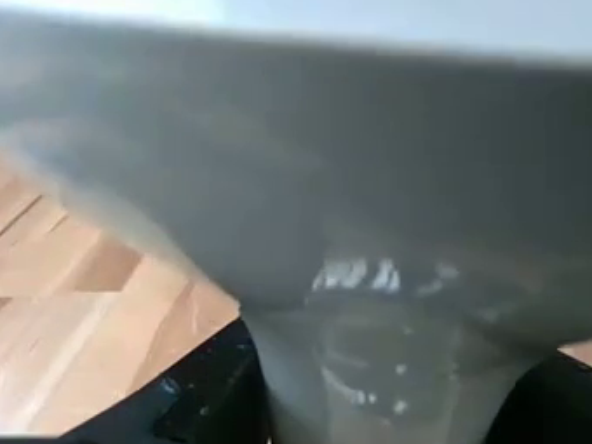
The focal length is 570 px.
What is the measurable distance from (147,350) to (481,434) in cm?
20.9

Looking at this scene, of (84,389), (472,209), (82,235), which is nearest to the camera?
(472,209)

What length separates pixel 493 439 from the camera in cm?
8.2

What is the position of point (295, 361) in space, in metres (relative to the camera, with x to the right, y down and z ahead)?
(0.000, 0.018, 0.072)

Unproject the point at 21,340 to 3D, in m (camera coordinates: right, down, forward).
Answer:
(-0.140, 0.061, 0.286)

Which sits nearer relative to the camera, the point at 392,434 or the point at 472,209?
the point at 472,209

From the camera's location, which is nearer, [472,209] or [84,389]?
[472,209]

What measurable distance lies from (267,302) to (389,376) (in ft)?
0.058

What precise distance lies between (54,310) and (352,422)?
266 mm

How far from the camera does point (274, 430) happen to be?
0.090 m

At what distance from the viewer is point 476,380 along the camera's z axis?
6.8cm

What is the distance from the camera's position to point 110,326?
0.925ft

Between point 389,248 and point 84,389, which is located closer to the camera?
point 389,248

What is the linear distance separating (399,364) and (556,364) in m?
0.026

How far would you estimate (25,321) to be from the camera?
300mm

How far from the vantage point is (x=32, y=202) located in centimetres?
42.4

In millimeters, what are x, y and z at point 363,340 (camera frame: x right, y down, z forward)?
(8, 13, 63)

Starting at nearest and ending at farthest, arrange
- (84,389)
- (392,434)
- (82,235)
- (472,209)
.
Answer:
1. (472,209)
2. (392,434)
3. (84,389)
4. (82,235)

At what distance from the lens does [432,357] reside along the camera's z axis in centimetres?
6.4

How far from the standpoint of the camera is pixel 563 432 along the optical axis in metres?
0.064

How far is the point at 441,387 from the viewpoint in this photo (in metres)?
0.068
